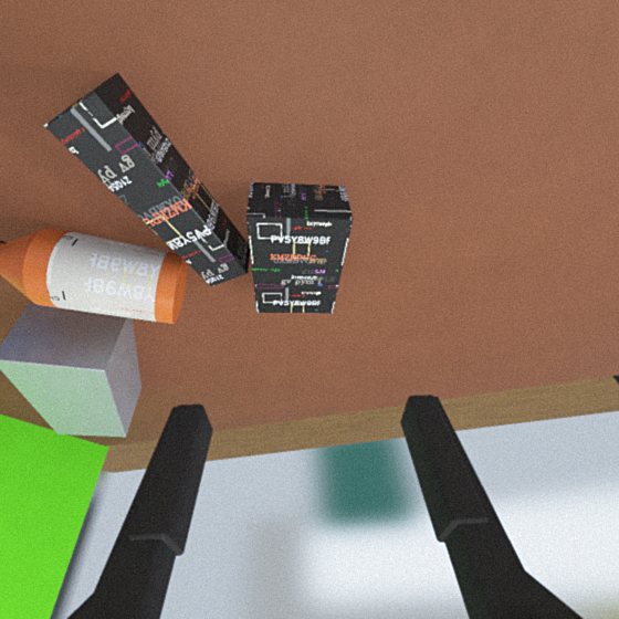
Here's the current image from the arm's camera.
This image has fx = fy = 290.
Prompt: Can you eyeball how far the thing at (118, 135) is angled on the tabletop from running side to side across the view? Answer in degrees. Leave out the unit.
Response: 67

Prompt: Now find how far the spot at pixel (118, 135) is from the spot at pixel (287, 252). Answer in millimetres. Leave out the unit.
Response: 130

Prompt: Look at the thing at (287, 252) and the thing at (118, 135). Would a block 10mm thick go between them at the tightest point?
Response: No.

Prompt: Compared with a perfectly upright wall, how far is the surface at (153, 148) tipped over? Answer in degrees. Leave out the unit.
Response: 0

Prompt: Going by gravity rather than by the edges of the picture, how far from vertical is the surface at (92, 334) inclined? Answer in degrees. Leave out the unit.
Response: 0

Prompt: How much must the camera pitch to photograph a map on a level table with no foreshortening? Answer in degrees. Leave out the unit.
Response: 51

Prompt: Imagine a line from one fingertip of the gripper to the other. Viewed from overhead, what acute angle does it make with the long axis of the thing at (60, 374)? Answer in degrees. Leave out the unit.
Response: 69

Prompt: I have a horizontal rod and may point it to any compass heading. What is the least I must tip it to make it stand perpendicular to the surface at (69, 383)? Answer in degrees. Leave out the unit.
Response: 90

